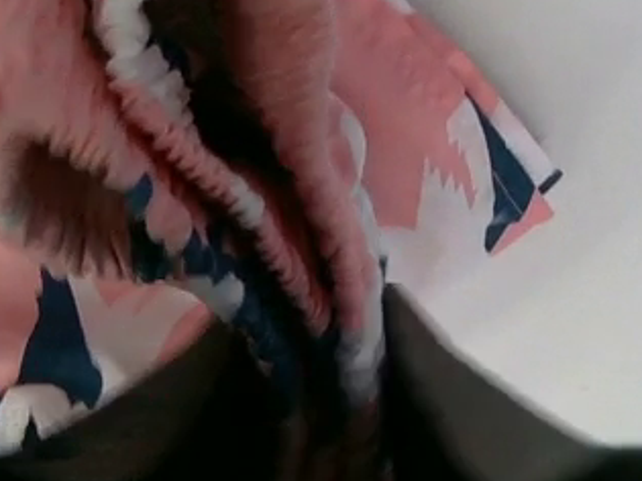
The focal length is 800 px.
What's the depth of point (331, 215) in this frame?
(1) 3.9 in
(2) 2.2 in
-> 1
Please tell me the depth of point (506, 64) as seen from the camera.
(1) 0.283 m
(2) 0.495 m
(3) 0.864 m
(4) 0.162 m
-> 1
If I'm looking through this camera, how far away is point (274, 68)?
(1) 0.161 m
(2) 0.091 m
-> 2
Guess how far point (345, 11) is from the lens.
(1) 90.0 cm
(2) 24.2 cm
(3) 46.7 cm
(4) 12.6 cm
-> 2
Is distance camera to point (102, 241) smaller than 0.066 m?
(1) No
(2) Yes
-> 1
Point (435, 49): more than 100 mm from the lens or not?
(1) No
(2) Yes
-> 2
